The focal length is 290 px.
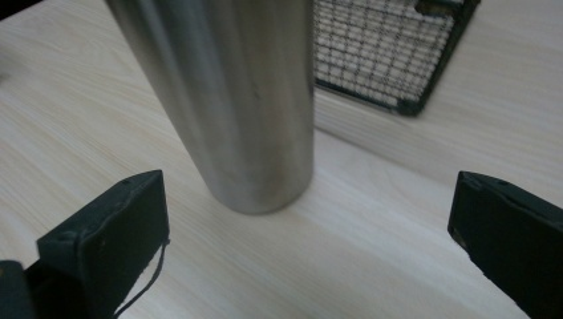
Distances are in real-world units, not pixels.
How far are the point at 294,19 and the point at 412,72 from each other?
210 millimetres

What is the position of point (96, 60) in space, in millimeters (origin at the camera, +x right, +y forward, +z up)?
(-226, 351, 121)

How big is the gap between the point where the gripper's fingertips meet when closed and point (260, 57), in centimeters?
5.2

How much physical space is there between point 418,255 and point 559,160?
13.6 cm

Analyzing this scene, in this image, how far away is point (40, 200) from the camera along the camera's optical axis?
23.4cm

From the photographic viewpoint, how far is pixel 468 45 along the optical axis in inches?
11.87

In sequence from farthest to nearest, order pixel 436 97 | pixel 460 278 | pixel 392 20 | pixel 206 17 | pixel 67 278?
pixel 392 20, pixel 436 97, pixel 460 278, pixel 206 17, pixel 67 278

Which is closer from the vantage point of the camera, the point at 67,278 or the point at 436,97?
the point at 67,278

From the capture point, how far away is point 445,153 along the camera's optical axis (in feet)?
0.732

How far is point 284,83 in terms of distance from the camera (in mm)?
135

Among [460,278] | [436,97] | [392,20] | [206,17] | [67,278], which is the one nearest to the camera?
[67,278]

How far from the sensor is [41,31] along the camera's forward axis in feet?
1.340

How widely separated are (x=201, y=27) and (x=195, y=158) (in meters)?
0.091

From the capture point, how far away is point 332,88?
276 millimetres

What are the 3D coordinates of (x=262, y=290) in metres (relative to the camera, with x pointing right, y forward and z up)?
(-0.011, 0.176, -0.080)

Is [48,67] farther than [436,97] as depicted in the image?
Yes

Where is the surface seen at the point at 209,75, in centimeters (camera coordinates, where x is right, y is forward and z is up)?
(-3.0, 12.0, 3.5)

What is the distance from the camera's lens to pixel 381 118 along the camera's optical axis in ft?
0.823

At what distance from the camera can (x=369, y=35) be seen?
330mm

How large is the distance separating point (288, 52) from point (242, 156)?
6.0 cm

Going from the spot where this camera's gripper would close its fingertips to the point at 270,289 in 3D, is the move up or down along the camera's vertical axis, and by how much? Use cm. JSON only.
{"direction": "down", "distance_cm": 7.3}

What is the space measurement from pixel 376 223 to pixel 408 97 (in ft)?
0.428

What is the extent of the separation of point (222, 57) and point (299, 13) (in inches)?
1.49

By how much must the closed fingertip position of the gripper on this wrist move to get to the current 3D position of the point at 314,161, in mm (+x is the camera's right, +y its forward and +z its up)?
(17, 117, 5)

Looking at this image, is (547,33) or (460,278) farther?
(547,33)

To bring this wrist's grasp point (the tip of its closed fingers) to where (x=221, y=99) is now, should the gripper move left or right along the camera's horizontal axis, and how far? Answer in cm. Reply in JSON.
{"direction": "left", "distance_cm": 3.6}

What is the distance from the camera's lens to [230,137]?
5.79 inches
